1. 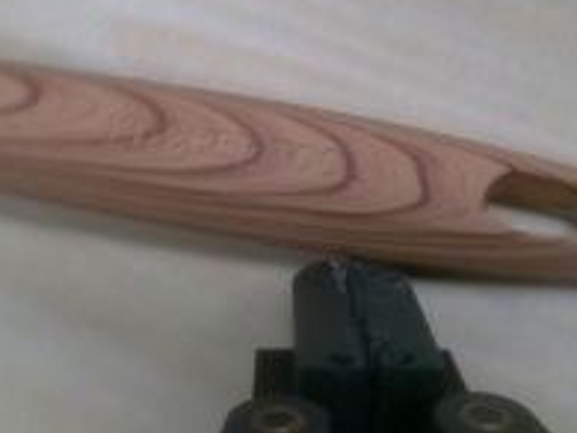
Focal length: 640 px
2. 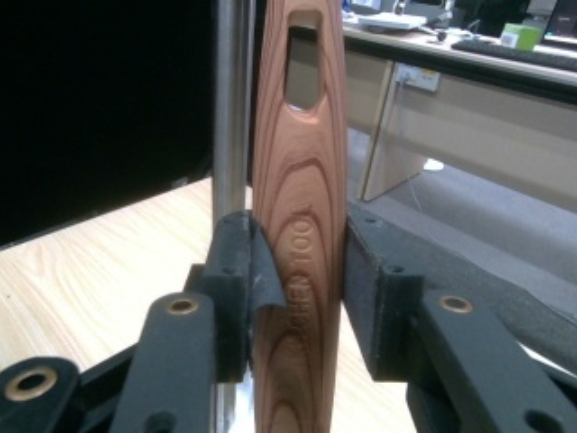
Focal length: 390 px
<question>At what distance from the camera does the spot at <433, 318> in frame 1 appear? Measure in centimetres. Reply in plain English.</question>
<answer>Estimated at 10.7 cm.</answer>
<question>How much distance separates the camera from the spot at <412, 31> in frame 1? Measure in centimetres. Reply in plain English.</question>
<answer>It's 13.0 cm away.</answer>
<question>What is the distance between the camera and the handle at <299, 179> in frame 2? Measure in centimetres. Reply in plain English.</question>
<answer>Roughly 9.1 cm.</answer>
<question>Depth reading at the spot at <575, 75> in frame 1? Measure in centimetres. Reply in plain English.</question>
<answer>That's 12.5 cm.</answer>
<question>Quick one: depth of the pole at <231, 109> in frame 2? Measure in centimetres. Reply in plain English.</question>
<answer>Roughly 20.1 cm from the viewpoint.</answer>
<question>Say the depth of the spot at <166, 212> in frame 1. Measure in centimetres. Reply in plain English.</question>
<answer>I'd estimate 11.9 cm.</answer>
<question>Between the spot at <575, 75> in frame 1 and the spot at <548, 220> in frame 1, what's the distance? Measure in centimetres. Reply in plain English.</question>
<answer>That's roughly 2.8 cm.</answer>
